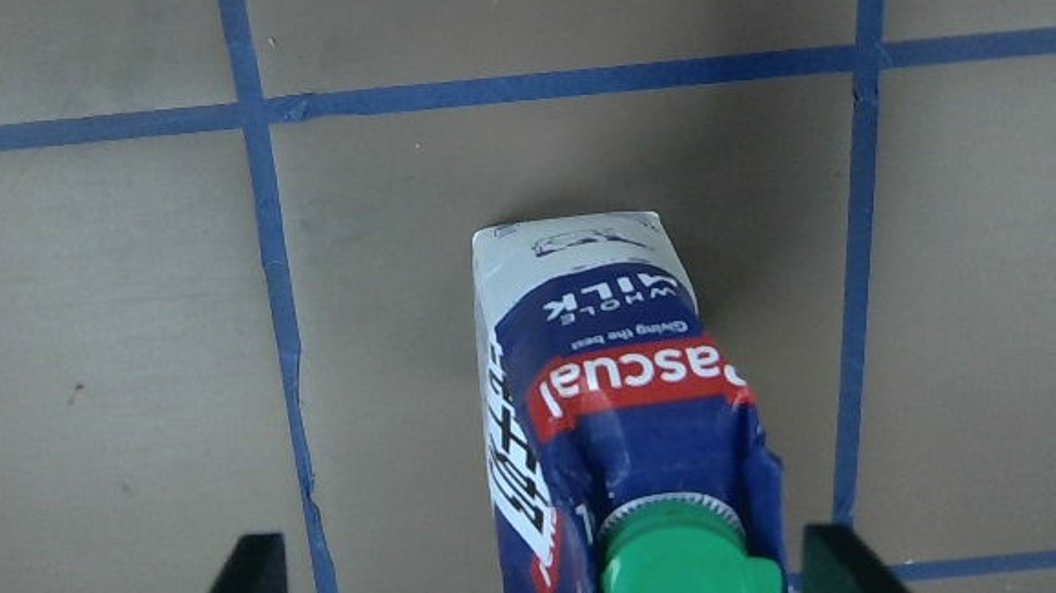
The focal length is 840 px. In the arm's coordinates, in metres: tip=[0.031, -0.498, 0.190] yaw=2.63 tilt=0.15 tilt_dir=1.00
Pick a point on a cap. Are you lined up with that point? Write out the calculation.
Cap: at (686, 586)
Spot straight below the gripper: (535, 508)
Offset right in the image ≈ 0.029 m
Offset up in the image ≈ -0.010 m
Image right, in the arm's axes = (cos(yaw), sin(yaw)) = (cos(2.63), sin(2.63)) = (-0.872, 0.490)
Image up, in the arm's axes = (-sin(yaw), cos(yaw)) = (-0.490, -0.872)
Move = offset right × image right + offset up × image up = 0.029 × (-0.872, 0.490) + (-0.010) × (-0.490, -0.872) = (-0.020, 0.023) m
Goal = tip + move = (0.031, -0.498) + (-0.020, 0.023) = (0.011, -0.475) m
Length of the move = √((-0.020)² + 0.023²) = 0.030 m
Lined up (within 0.02 m)? 0.030 ≥ 0.02, so no
